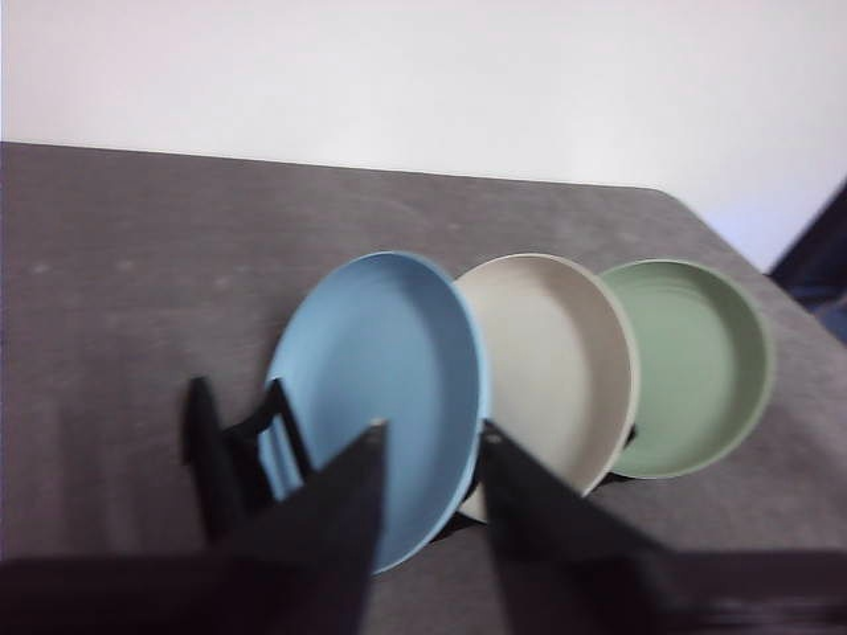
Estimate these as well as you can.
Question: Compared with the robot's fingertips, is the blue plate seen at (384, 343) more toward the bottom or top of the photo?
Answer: The blue plate seen at (384, 343) is nearer the top of the photo than the robot's fingertips.

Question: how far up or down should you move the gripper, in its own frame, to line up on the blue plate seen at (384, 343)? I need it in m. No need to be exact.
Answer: The gripper's vertical error to the blue plate seen at (384, 343), expressed in its own frame, is 0.09 metres down.

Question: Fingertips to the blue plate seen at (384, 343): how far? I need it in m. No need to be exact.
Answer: The blue plate seen at (384, 343) is 0.29 metres away.

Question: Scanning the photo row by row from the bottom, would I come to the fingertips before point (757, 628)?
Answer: No.

